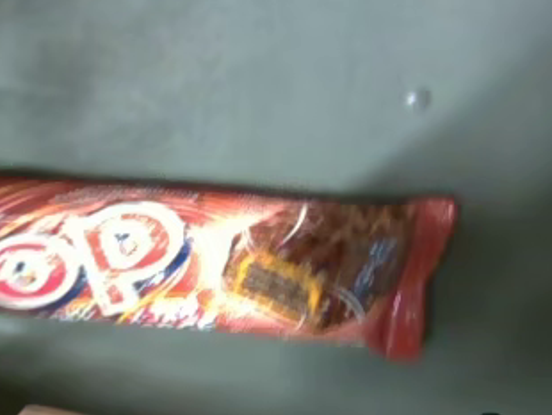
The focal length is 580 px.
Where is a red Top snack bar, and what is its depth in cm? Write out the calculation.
Position in the image: (164, 268)
Endpoints: (159, 326), (168, 188)
Span in pixels = √((168 - 159)² + (326 - 188)²) = 138 px
Physical span ≈ 4.1 cm
Distance = focal length · physical span / span in pixels = 580 · 4.1 / 138 = 17.2 cm
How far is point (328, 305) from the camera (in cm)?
16.8
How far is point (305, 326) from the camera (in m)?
0.170
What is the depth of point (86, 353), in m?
0.197
